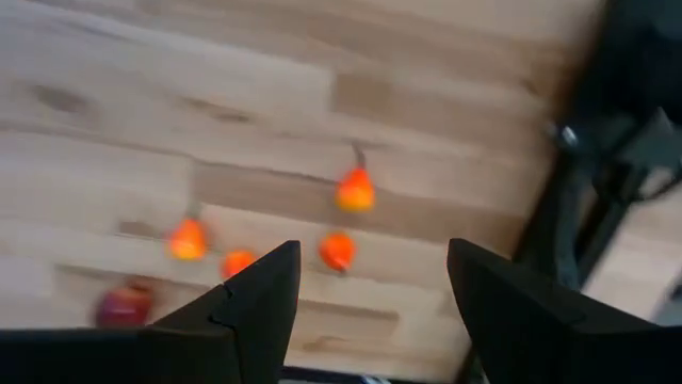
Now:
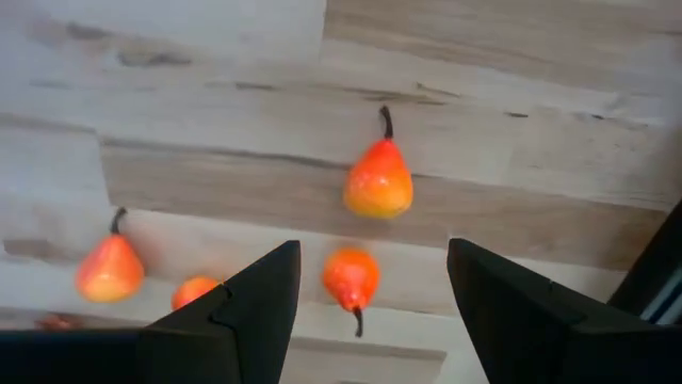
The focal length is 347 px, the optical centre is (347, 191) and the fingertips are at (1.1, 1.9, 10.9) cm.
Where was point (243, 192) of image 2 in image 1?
[274, 195]
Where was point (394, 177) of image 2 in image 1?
[364, 190]
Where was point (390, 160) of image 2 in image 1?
[362, 180]
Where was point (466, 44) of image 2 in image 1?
[408, 120]
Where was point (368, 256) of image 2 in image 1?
[348, 239]
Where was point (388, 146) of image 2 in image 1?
[361, 172]
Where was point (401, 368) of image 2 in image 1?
[367, 326]
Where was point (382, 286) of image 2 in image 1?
[356, 261]
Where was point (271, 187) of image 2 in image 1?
[291, 193]
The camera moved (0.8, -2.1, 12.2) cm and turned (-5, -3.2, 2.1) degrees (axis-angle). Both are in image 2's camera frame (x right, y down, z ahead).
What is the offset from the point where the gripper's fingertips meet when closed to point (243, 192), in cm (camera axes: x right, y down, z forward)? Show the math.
Same point in image 1: (274, 195)
Lens distortion: small
Corrected for the turn = (274, 195) rotated by (5, 3.2, -2.1) degrees = (294, 167)
Disparity in x = 294 − 243 = 51 px
Pixels from centre = 294 − 347 = -53 px
Depth = (focal length × move right − pixels from centre × move ahead) ÷ disparity = (347 × 0.8 − (-53) × 12.2) ÷ 51 = (277.6 − (-646.6)) ÷ 51 = 924.2 ÷ 51 = 18.1 cm
Right of the camera = (x − centre x) × depth ÷ focal length = (243 − 347) × 18.1 ÷ 347 = -5.4 cm
Down from the camera = (y − centre y) × depth ÷ focal length = (192 − 191) × 18.1 ÷ 347 = 0.1 cm
From the fingertips = (right, down, depth) − fingertips = (-5.4, 0.1, 18.1) − (1.1, 1.9, 10.9) = (-6.5, -1.8, 7.2) cm
Would the fingertips close on that exact spot? no
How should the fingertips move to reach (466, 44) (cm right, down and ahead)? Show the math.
Same point in image 1: (408, 120)
Lens distortion: small
Corrected for the turn = (408, 120) rotated by (5, 3.2, -2.1) degrees = (427, 84)
Disparity in y = 84 − 44 = 40 px
Pixels from centre = 84 − 191 = -107 px
Depth = (focal length × move down − pixels from centre × move ahead) ÷ disparity = (347 × (-2.1) − (-107) × 12.2) ÷ 40 = (-728.7 − (-1305.4)) ÷ 40 = 576.7 ÷ 40 = 14.4 cm
Right of the camera = (x − centre x) × depth ÷ focal length = (466 − 347) × 14.4 ÷ 347 = 4.9 cm
Down from the camera = (y − centre y) × depth ÷ focal length = (44 − 191) × 14.4 ÷ 347 = -6.1 cm
From the fingertips = (right, down, depth) − fingertips = (4.9, -6.1, 14.4) − (1.1, 1.9, 10.9) = (3.8, -8.0, 3.5) cm
Would the fingertips close on that exact spot? no
